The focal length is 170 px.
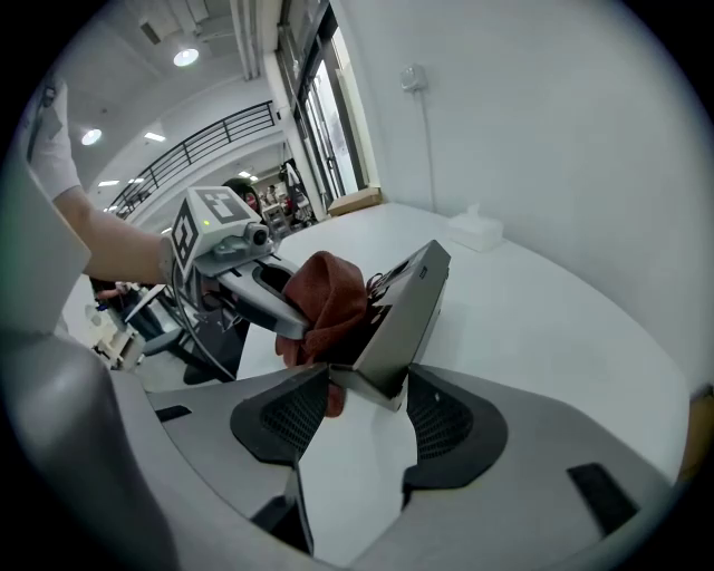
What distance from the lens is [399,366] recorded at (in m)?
0.09

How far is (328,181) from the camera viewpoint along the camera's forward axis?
2.69 m

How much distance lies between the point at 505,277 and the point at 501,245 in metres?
0.12

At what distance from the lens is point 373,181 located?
1574 millimetres

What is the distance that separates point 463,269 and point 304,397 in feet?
1.02

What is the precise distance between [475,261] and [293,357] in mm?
340

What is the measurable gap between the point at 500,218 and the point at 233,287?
0.60 metres

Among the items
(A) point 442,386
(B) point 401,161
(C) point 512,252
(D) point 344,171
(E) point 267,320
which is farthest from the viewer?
(D) point 344,171

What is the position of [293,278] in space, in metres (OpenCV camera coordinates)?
(-0.066, -0.005, 0.152)

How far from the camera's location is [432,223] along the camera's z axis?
0.49 m

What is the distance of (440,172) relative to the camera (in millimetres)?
502

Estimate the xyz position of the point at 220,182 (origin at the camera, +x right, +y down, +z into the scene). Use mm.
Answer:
(-3981, -2803, 3392)

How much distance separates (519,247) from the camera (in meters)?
0.29

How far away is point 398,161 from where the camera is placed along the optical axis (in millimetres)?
645

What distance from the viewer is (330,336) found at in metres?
0.13

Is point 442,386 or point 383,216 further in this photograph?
point 383,216

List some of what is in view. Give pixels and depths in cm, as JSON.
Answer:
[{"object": "cloth", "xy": [325, 300], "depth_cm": 13.9}]

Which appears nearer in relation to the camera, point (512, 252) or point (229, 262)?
point (229, 262)
